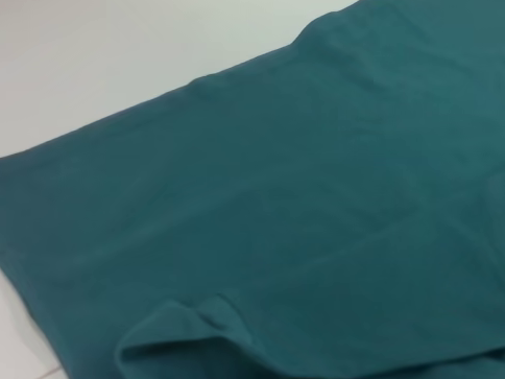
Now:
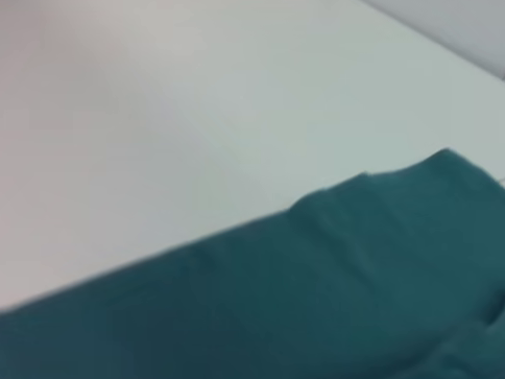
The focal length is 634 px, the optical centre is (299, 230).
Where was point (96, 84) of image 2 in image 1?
[156, 25]
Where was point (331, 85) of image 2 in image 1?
out of view
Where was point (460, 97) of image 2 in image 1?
out of view
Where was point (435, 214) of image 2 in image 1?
out of view
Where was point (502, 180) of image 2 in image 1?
out of view
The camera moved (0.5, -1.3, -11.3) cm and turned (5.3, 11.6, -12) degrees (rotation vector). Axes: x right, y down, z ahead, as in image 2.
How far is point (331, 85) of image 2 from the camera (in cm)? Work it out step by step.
Match in image 1: out of view, so can't triangulate
Depth ≈ 81.5 cm
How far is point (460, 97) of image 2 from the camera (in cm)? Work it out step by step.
Match in image 1: out of view, so can't triangulate
Depth ≈ 88.7 cm
